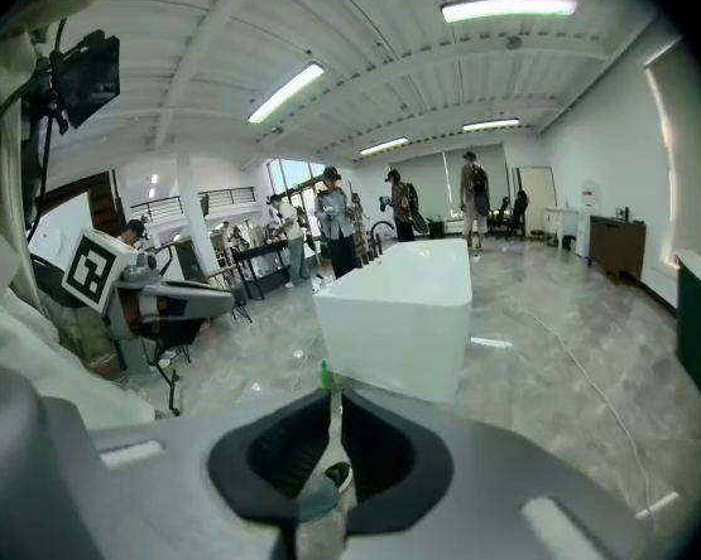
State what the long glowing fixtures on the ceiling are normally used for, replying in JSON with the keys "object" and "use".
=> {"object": "ceiling lights", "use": "lighting up the room"}
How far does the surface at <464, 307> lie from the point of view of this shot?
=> 65.8 cm.
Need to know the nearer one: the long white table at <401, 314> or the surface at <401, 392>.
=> The long white table at <401, 314>.
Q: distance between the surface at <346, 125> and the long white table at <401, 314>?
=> 424.2 cm.
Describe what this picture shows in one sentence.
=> A wide-angle view past a gripper's black jaws shows a bright, spacious room with a shiny grey floor, a big white block-like piece of furniture in the middle and several people standing or working around it.
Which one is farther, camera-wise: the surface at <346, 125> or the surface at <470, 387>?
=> The surface at <346, 125>.
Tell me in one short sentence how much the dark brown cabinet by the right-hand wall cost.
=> The photo doesn't show what the cabinet cost, so I can't tell.
